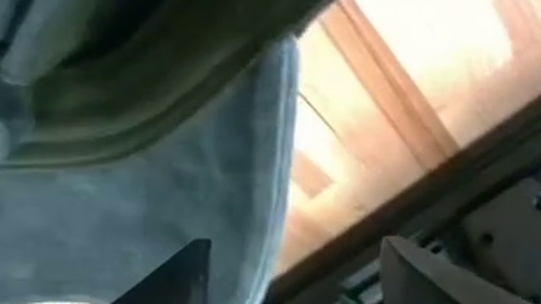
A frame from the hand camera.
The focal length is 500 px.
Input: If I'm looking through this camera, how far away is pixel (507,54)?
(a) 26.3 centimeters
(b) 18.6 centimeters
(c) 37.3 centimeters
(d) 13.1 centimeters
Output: b
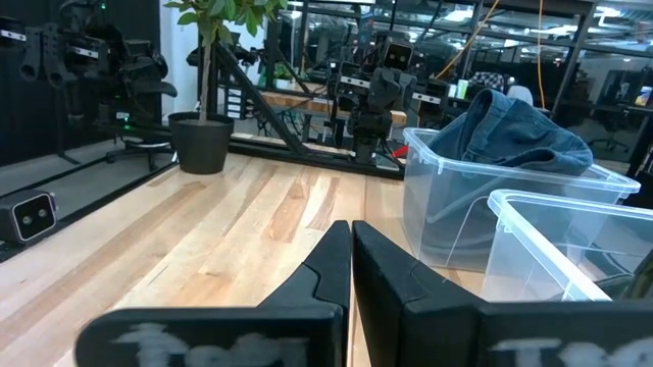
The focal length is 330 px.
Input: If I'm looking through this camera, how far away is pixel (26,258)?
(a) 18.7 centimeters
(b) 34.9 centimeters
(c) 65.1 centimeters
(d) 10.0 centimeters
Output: b
